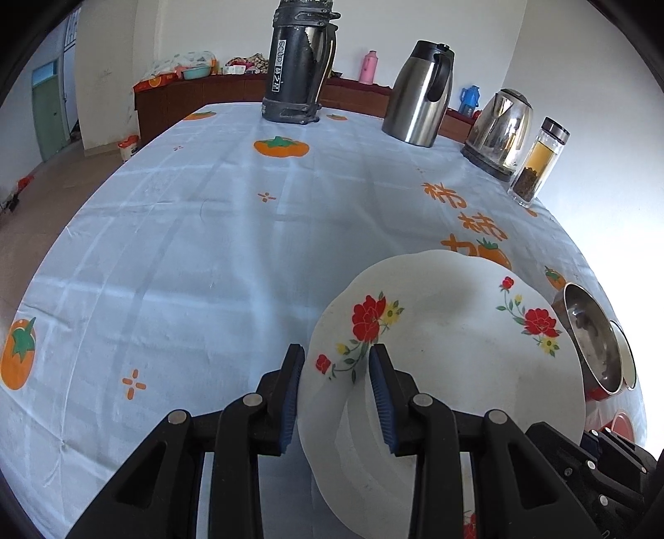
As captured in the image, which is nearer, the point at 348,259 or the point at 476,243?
the point at 348,259

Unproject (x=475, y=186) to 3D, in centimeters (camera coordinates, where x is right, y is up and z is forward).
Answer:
(27.1, 19.1, 41.1)

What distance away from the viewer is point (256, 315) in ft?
0.553

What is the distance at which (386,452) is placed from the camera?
0.101 metres

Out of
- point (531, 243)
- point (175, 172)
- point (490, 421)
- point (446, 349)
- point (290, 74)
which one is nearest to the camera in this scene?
point (490, 421)

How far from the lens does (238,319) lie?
6.44 inches

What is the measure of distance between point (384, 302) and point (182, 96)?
256.9 cm

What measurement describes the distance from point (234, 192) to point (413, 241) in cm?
20.1

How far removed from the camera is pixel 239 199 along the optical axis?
0.248 metres

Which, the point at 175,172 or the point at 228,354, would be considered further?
the point at 175,172

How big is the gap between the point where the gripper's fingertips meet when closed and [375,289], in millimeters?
40

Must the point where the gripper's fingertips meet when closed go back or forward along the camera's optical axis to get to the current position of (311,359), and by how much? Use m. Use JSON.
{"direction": "back", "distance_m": 0.026}

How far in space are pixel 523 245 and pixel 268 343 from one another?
0.383 m

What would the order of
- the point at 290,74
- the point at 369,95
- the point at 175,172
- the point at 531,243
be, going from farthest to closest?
the point at 369,95 → the point at 290,74 → the point at 531,243 → the point at 175,172

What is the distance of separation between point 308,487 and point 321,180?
0.307 meters

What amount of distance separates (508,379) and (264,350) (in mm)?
160

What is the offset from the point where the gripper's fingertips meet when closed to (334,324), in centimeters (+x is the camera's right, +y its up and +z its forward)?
(0.0, 1.7, -1.3)

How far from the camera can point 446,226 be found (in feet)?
0.936

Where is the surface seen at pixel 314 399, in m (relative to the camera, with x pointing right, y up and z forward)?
(-0.008, -0.045, 0.094)

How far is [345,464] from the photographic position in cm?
8.6

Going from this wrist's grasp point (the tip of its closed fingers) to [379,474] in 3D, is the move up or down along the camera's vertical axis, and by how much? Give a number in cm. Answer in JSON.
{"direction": "down", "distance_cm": 5.1}

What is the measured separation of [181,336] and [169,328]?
0.013 meters

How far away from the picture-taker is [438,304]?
14.3 cm

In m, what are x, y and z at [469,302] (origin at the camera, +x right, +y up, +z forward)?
(0.085, -0.010, 0.145)

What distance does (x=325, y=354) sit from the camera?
0.108 meters

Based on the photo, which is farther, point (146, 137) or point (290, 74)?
point (146, 137)

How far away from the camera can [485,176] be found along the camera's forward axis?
486 mm
